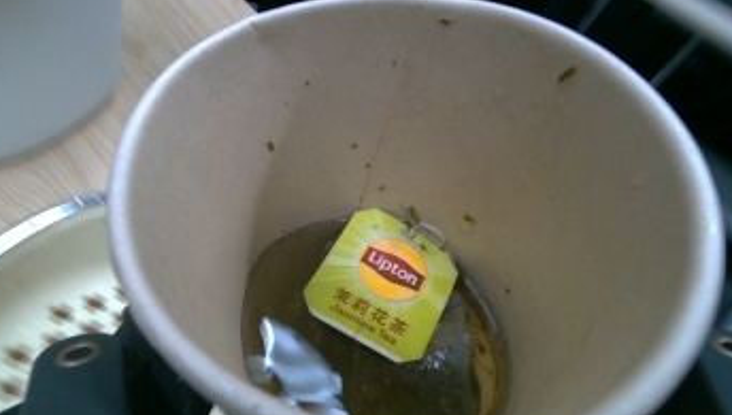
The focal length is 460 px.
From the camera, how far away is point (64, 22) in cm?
27.9

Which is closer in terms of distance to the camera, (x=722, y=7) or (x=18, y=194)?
(x=18, y=194)

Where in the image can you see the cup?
(416, 230)

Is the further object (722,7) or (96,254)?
(722,7)

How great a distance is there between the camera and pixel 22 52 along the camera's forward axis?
261 millimetres

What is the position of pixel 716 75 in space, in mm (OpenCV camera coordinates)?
(1173, -443, 1649)

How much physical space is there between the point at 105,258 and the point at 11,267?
3.1 centimetres

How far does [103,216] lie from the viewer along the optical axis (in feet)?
0.535

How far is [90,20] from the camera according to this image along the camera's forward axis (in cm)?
30.2

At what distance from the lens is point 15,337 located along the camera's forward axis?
14.4 cm

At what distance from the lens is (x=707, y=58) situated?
5.370 feet

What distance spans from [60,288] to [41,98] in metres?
0.201

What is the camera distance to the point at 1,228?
0.891ft

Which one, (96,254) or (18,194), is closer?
(96,254)

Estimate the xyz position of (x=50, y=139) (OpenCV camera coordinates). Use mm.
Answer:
(-230, -50, 320)

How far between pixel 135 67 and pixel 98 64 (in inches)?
3.52

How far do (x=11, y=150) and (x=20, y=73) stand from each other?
0.058m

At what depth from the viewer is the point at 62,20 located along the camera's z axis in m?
0.276

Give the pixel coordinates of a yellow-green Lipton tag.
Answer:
(379, 284)
